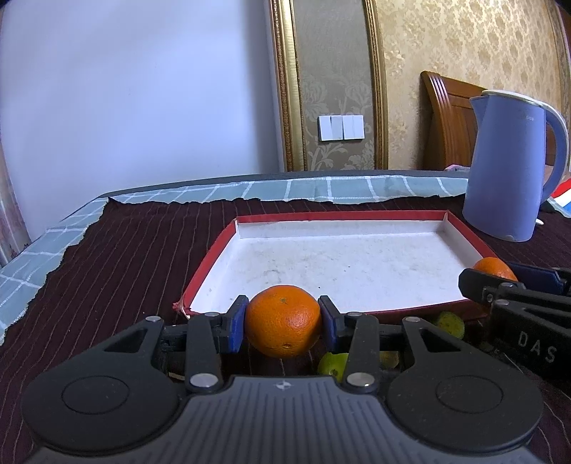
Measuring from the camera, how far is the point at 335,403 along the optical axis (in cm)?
5.2

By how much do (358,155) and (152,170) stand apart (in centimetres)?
77.8

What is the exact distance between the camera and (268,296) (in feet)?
0.440

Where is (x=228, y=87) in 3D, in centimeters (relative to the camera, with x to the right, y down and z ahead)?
(-19.4, -53.5, 83.3)

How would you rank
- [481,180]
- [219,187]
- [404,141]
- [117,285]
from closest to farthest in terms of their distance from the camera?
[117,285] < [481,180] < [219,187] < [404,141]

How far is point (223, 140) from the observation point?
0.918 m

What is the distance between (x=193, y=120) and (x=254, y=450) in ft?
3.282

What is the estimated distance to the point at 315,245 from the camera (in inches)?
13.89

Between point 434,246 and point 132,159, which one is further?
point 132,159

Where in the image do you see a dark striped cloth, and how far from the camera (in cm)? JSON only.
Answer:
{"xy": [117, 271], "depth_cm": 33.3}

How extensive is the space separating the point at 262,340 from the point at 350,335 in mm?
44

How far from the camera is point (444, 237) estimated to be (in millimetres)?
339

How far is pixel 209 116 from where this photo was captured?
2.854ft

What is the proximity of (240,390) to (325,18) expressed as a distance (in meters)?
1.041

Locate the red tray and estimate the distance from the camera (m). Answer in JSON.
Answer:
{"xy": [210, 260], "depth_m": 0.289}

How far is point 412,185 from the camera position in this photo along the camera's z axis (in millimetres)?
545

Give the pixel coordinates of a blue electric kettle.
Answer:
(510, 167)

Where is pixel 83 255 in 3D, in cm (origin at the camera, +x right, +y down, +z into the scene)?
(-35.7, 3.1, 38.0)

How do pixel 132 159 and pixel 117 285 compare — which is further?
pixel 132 159

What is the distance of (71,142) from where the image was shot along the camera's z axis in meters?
0.777
